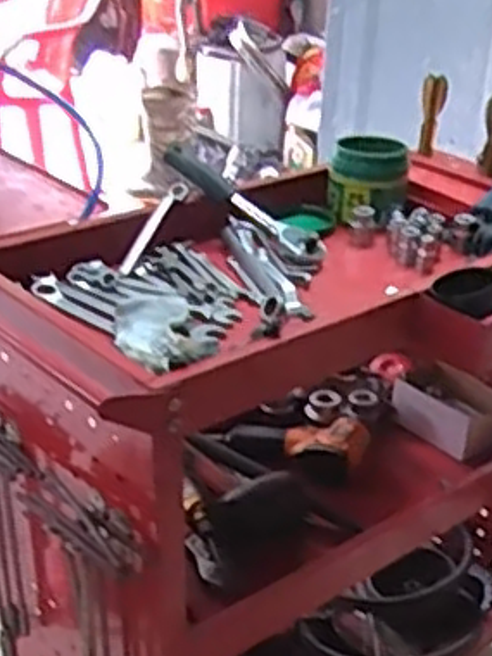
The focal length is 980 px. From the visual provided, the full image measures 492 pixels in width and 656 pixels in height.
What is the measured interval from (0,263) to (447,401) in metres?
0.649

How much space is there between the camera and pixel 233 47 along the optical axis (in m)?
2.863

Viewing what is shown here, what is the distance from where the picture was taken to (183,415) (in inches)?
30.85

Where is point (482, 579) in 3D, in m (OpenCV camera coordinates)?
(0.342, 0.363, 1.375)

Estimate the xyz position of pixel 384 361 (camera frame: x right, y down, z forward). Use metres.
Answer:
(0.205, 0.052, 1.445)

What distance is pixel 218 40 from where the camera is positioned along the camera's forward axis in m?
2.868

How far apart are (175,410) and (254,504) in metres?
0.348

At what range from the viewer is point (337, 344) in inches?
34.37

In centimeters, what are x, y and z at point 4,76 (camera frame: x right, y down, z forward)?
(-57.6, -59.3, 243.0)

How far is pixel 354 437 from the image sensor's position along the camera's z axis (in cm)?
122.8

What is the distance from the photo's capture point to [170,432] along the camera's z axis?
2.561 feet

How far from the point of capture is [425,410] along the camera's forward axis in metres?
1.360

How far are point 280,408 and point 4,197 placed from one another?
0.604 meters

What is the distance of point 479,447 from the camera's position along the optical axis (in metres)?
1.296

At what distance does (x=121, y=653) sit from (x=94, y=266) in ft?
1.329

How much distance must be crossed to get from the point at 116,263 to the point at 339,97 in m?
1.868

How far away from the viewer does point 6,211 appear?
1.590 meters

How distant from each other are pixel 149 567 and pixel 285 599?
175 millimetres
